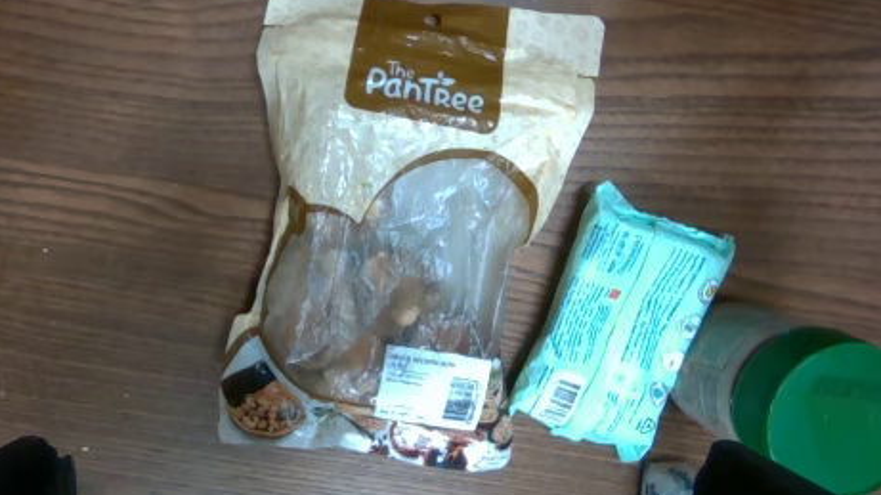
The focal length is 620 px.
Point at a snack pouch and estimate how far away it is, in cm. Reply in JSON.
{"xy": [430, 98], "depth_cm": 27.8}
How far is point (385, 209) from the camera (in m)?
0.281
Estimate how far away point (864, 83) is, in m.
0.313
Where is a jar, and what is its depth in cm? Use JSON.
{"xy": [795, 388], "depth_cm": 24.2}
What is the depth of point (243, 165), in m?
0.307
